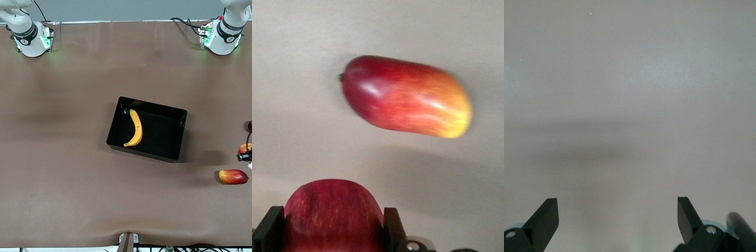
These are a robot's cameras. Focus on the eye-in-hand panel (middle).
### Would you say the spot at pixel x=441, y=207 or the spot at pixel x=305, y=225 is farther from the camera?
spot at pixel x=441, y=207

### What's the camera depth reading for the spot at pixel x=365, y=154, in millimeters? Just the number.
301

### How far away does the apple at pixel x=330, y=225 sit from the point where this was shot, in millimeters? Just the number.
134

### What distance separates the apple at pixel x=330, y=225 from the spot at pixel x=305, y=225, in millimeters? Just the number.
13

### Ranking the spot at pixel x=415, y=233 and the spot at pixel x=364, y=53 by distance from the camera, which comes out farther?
spot at pixel x=415, y=233

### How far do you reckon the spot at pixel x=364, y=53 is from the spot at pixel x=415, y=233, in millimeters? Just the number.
209

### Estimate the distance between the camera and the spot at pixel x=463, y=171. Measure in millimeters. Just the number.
297

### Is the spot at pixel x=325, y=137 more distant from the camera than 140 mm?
yes

